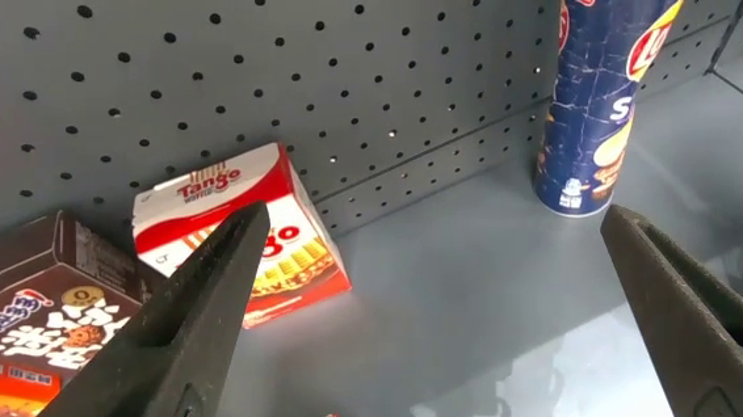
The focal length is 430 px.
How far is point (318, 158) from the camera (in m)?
0.319
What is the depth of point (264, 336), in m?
0.345
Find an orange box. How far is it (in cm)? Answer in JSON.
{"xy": [21, 388], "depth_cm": 31.3}
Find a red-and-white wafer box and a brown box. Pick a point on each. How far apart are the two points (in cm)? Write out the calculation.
Red-and-white wafer box: pixel (184, 207), depth ~ 26.4 cm
Brown box: pixel (67, 287), depth ~ 25.7 cm
Difference across the image ~ 8.4 cm
Depth difference = 26.4 - 25.7 = 0.7 cm
Distance = sqrt(difference across the image**2 + depth difference**2) = sqrt(8.4**2 + 0.7**2) = 8.4 cm
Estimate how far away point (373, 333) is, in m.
0.328
